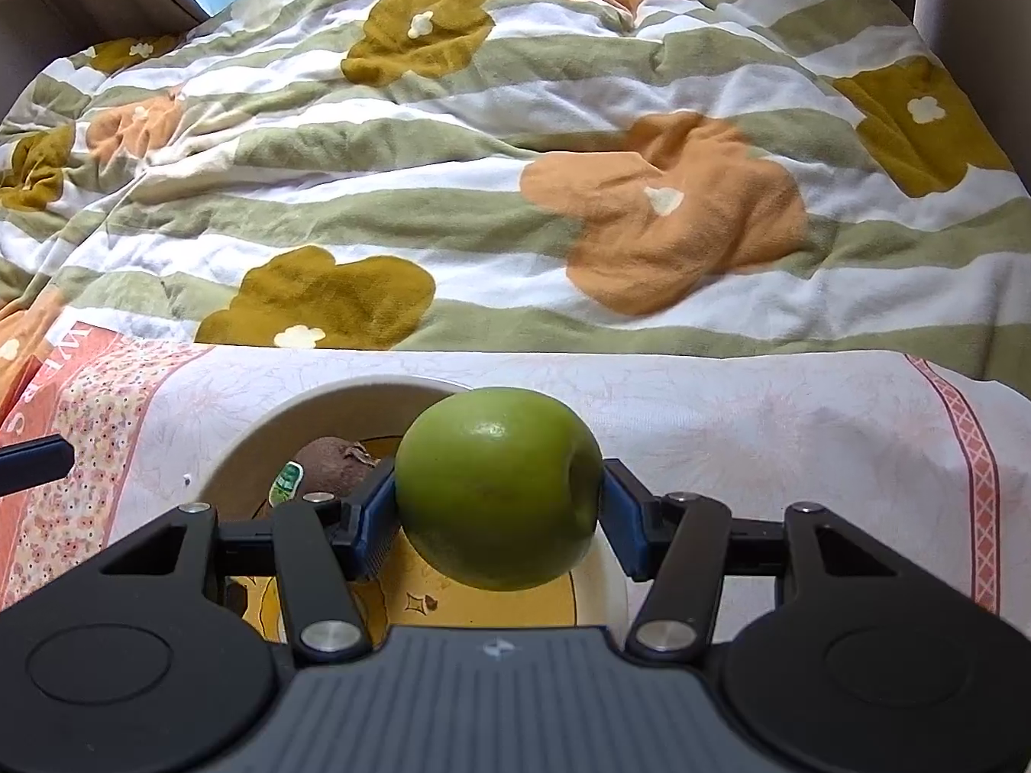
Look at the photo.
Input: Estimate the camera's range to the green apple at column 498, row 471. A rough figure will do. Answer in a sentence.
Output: From the viewpoint of this photo, the green apple at column 498, row 471 is 11 cm away.
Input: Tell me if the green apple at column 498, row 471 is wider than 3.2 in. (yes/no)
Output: no
